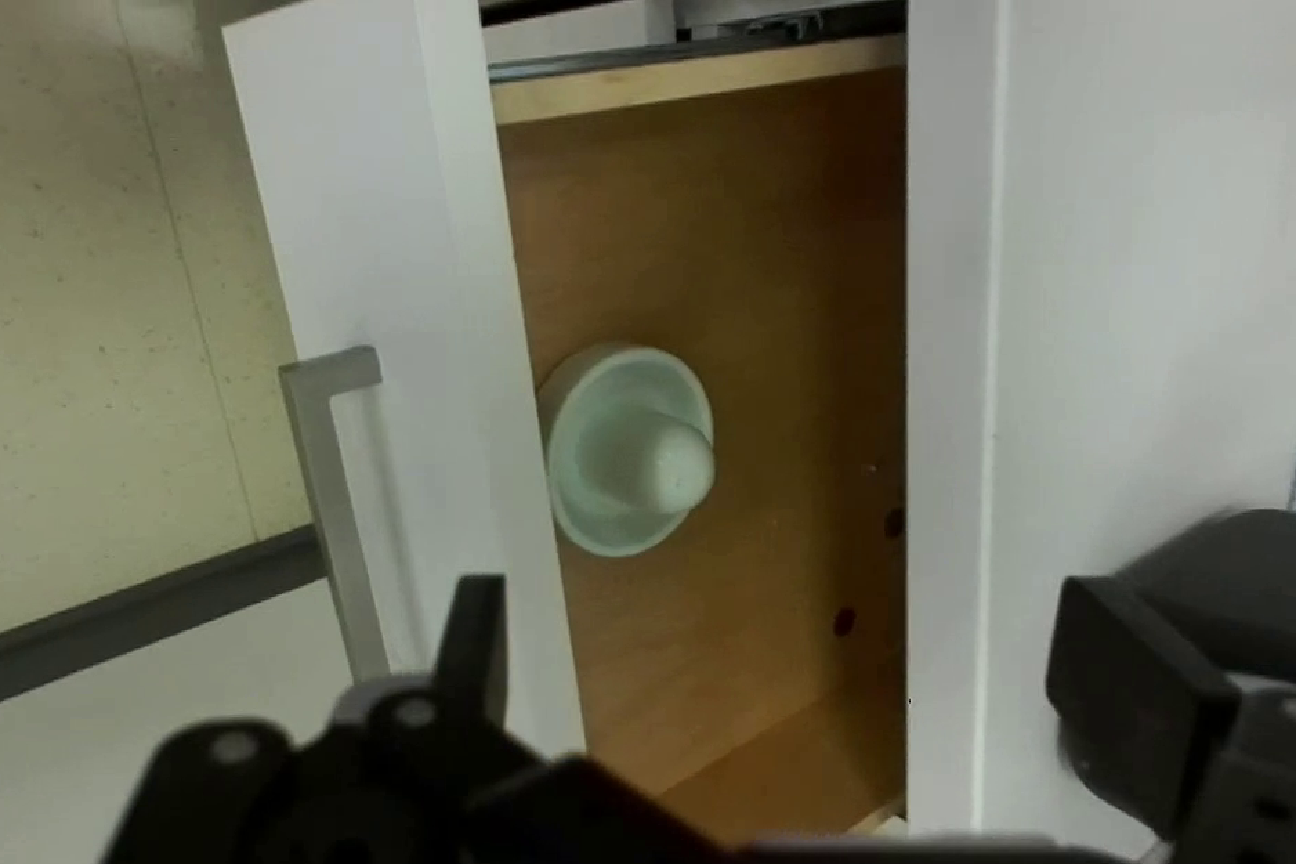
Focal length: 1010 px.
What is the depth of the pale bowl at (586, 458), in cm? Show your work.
Real size ~ 10.4 cm
Edges: (615, 343), (643, 552)
Apparent size = sqrt((643 - 615)**2 + (552 - 343)**2) = 211 px
Depth = focal length * real size / apparent size = 1010 * 10.4 / 211 = 49.8 cm
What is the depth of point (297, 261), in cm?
41.1
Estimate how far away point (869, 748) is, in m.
0.605
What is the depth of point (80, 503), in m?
1.016
